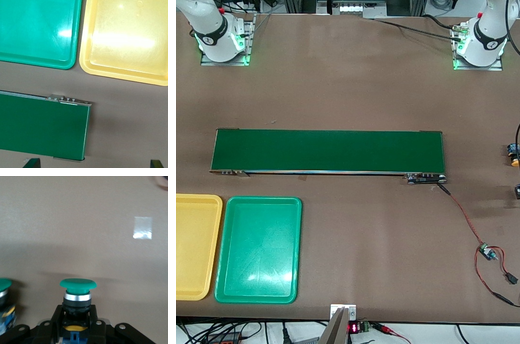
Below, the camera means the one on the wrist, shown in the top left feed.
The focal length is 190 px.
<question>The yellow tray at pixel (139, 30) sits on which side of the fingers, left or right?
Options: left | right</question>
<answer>right</answer>
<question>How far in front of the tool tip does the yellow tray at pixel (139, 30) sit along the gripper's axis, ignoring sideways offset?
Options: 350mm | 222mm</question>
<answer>350mm</answer>
